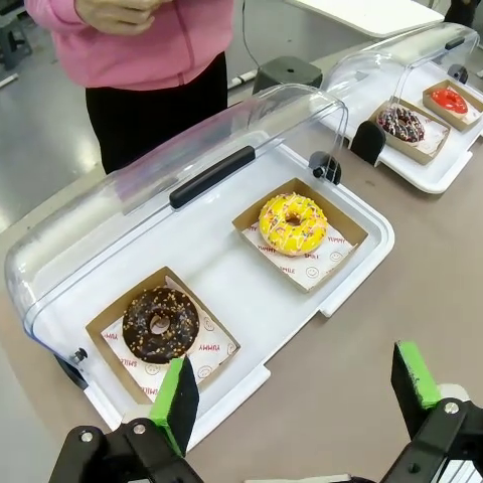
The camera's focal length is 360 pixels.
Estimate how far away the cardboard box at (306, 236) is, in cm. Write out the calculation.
Actual span ≈ 14.2 cm
Opposite edges: (262, 197), (338, 265)
Span in the image = √((338 - 262)² + (265 - 197)²) = 102 px
Depth = focal length · actual span / span in the image = 360 · 14.2 / 102 = 50.1 cm
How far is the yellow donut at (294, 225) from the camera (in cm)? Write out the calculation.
Actual span ≈ 9.1 cm
Opposite edges: (268, 200), (315, 247)
Span in the image = √((315 - 268)² + (247 - 200)²) = 66 px
Depth = focal length · actual span / span in the image = 360 · 9.1 / 66 = 49.6 cm
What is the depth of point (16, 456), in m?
0.310
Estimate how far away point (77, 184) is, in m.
1.499
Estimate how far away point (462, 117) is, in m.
0.712
